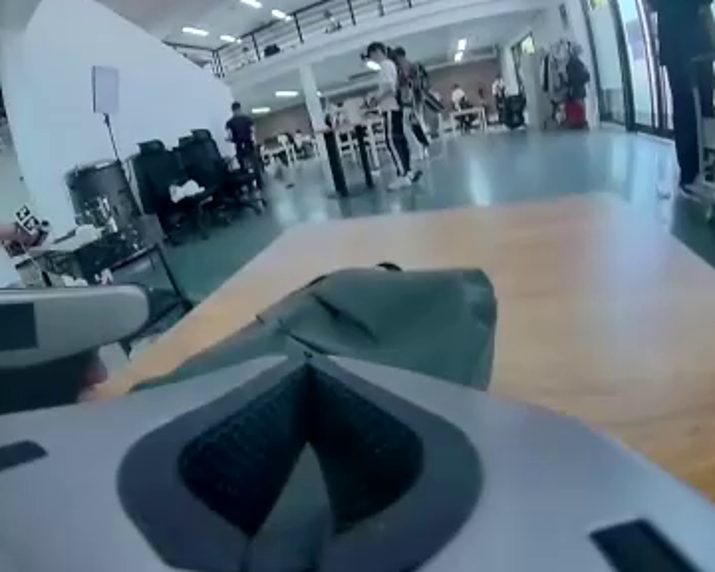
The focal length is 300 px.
Query: Distance of the surface at column 567, row 231 from the lens?
Result: 60.1 cm
Query: Which object has the greater depth, the surface at column 58, row 22 or the surface at column 509, row 267?
Result: the surface at column 58, row 22
Query: Is the surface at column 519, row 259 nearer to the camera than the surface at column 485, row 239, or the other way round?
Result: the surface at column 519, row 259
Query: Let me know the depth of the surface at column 58, row 14.
Result: 125.4 cm
Query: How far from the camera would you say the surface at column 197, row 247 is?
Result: 248.8 cm
Query: how far the surface at column 509, row 267 from the surface at column 519, row 259
Result: 3.7 cm
